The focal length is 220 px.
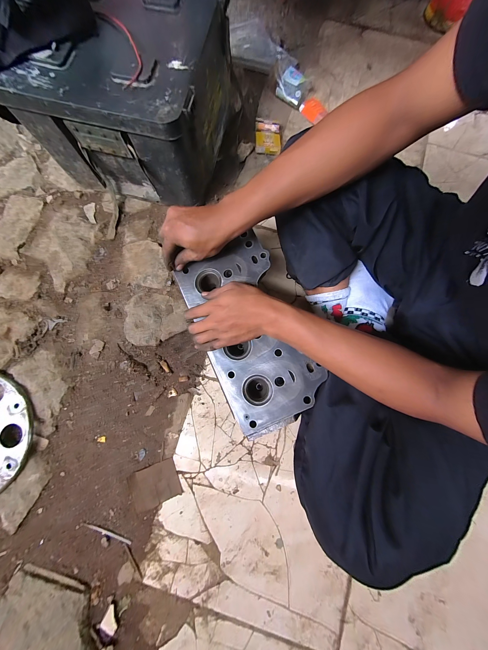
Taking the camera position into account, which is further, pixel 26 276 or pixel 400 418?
pixel 26 276

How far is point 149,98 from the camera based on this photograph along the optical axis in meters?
0.37

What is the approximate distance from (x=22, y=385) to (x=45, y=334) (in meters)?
0.12

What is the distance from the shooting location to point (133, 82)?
37.3 centimetres

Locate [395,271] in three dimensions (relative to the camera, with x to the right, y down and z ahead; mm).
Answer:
(271, -95, 389)

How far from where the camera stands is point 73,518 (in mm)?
437

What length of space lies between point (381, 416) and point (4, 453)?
0.69 meters

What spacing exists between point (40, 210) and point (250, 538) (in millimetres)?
924

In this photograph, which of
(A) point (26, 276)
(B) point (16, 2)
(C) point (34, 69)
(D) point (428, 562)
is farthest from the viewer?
(A) point (26, 276)

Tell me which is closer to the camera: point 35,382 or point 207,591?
point 207,591

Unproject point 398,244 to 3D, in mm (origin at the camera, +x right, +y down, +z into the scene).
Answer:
(262, -138, 369)

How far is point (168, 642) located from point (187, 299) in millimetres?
625

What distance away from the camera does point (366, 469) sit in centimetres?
25.8

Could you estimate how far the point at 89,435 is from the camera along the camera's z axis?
1.539 feet

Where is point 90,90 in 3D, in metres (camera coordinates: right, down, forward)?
(-0.265, -0.405, 0.374)

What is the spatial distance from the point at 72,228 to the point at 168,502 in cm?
69.1

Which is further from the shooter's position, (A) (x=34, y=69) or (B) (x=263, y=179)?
(A) (x=34, y=69)

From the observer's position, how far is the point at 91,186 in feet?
1.89

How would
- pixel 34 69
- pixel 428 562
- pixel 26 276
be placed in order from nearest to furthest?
1. pixel 428 562
2. pixel 34 69
3. pixel 26 276

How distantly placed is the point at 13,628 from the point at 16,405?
14.73 inches

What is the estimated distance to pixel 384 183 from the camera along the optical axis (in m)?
0.35

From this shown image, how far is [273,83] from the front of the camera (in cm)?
65.2

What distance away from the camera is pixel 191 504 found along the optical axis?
44.5 centimetres
